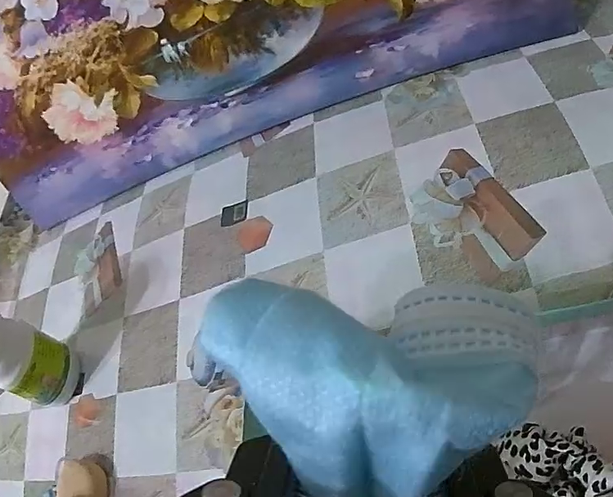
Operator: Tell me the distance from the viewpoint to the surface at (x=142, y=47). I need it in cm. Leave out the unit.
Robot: 39.1
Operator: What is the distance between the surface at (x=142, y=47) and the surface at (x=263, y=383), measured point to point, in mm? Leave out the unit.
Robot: 394
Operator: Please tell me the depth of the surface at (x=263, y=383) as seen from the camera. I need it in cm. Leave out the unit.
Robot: 7.6
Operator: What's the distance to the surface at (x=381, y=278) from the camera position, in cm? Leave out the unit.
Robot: 31.2
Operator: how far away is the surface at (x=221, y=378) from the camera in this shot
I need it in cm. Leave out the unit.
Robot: 32.9
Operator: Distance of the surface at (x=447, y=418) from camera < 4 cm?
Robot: No
